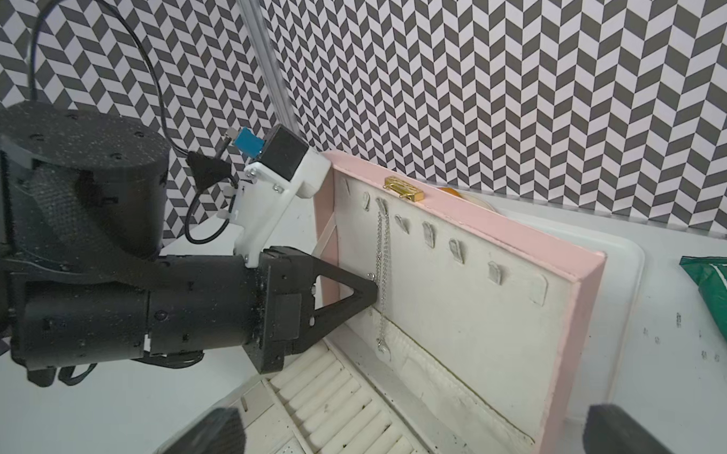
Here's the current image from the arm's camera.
In the comparison between pixel (x=655, y=106) and pixel (x=263, y=364), the closer to the camera is pixel (x=263, y=364).
Pixel (x=545, y=121) appears at a camera distance of 20.0 in.
From the look of it, pixel (x=410, y=34) is 22.5 in from the camera.
Ranking pixel (x=334, y=382) and pixel (x=9, y=320) by depth, the farther comes out as pixel (x=334, y=382).
The range from the camera to pixel (x=586, y=440) is 3.4 in.
Measured point to point, pixel (x=334, y=382) and pixel (x=655, y=106) are 18.9 in apart.
